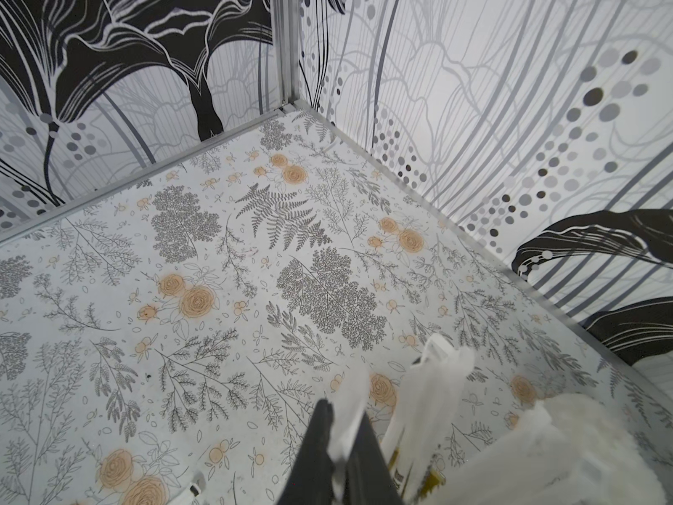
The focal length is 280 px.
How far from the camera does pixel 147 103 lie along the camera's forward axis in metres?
0.450

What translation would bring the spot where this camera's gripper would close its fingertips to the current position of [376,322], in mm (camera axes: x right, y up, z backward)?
(49, -32, -264)

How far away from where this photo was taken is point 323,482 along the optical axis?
0.203 feet

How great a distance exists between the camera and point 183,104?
487 millimetres

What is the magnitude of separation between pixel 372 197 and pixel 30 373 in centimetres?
45.9

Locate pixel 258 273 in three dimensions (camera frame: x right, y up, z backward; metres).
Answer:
(-0.104, -0.026, -0.376)

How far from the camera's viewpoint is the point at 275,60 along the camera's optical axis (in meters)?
0.554

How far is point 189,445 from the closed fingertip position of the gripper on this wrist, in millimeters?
265

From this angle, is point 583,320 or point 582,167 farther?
point 583,320

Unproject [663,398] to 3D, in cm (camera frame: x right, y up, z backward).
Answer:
(40.7, -16.9, -34.7)

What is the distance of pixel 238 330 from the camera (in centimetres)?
33.7

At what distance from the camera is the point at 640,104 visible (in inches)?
10.24

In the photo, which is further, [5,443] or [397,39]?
[397,39]

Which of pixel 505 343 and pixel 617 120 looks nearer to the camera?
pixel 617 120

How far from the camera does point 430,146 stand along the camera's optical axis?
17.37 inches

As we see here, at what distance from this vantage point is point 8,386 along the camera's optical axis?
28.7 cm

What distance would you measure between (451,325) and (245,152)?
1.349 feet

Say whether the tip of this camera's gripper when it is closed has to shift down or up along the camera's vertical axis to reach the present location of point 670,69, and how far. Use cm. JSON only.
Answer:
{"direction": "up", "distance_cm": 19.6}

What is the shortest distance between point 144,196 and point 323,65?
1.205ft

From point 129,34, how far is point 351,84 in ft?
1.063

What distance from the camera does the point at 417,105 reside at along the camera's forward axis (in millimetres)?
422

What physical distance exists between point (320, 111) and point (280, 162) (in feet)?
0.575

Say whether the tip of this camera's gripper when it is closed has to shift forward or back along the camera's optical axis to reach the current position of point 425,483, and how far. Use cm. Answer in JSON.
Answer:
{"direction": "forward", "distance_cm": 16.1}

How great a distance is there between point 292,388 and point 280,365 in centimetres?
2.6

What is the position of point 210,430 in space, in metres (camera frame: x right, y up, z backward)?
(-0.127, -0.167, -0.285)
